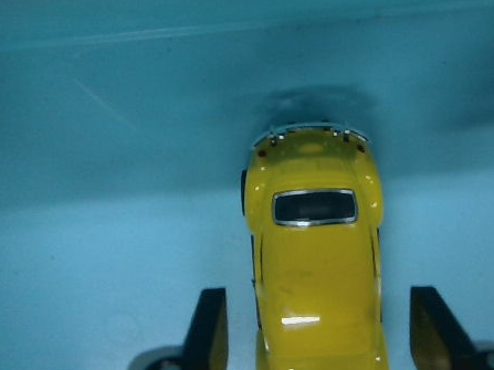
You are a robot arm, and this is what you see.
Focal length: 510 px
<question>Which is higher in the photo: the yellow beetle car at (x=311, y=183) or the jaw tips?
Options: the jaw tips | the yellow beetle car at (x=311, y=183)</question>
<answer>the yellow beetle car at (x=311, y=183)</answer>
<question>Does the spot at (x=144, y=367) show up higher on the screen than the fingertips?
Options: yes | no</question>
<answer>no</answer>
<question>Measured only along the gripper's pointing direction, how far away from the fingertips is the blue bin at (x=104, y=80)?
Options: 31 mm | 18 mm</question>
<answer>31 mm</answer>
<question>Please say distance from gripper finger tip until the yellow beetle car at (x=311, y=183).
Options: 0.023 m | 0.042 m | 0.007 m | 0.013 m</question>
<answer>0.042 m</answer>
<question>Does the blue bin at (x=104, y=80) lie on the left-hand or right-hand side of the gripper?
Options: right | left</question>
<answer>left</answer>
